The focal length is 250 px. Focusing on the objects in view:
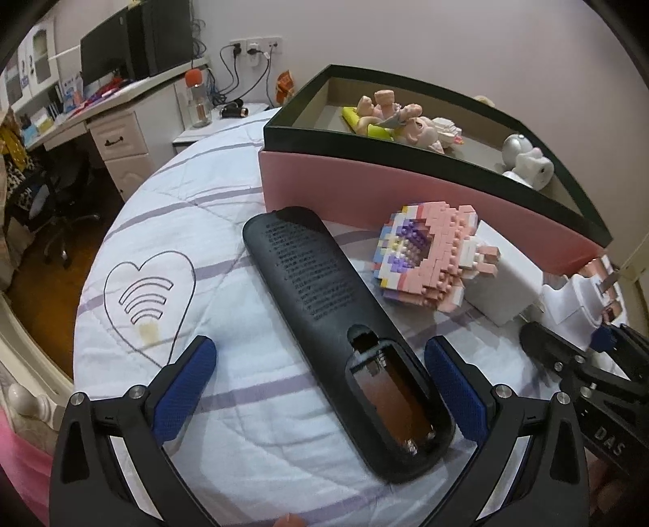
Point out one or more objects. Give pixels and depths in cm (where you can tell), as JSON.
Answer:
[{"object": "white charger", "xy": [503, 284], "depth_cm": 10.1}, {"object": "pink brick model", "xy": [430, 260], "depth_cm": 10.2}, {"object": "black remote", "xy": [345, 333], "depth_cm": 9.7}, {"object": "heart drawing", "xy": [146, 292], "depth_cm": 11.1}, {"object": "adapter", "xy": [576, 300]}]

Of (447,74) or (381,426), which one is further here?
(447,74)

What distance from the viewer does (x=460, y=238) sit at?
99 mm

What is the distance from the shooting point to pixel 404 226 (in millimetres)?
116

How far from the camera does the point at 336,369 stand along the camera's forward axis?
8.9 cm

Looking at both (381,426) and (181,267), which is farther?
(181,267)

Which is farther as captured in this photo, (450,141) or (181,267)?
(450,141)

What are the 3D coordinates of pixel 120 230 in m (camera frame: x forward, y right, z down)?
(0.137, -0.142, -0.026)

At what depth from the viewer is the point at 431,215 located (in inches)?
4.24

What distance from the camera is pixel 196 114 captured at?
78.3cm

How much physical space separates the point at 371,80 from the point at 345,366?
31.7cm

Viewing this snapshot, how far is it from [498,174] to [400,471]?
14.2cm

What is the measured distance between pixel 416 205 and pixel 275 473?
0.450 ft

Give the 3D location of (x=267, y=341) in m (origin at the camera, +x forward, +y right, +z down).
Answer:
(0.104, -0.022, 0.032)

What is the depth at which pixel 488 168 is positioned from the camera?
21.2 centimetres

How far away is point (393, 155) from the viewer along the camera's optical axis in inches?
4.24

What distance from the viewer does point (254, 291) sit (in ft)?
0.388

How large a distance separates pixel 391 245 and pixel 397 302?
28 millimetres
